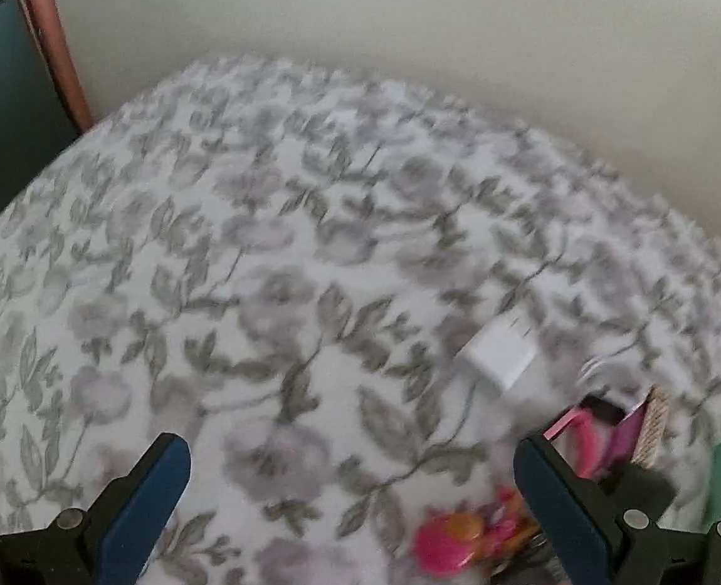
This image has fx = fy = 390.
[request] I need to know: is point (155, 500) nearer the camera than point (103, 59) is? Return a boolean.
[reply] True
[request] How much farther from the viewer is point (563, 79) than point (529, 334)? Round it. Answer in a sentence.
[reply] Point (563, 79) is 12 cm farther back.
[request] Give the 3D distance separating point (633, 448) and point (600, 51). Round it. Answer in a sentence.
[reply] The distance is about 45 cm.
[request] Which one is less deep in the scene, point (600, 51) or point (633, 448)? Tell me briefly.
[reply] Point (633, 448), by the look of it.
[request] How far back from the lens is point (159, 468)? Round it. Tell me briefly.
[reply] Maybe 8 cm.
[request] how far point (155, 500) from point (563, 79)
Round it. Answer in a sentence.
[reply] I'd say 57 cm.
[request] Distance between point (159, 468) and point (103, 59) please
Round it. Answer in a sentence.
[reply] They're about 132 cm apart.
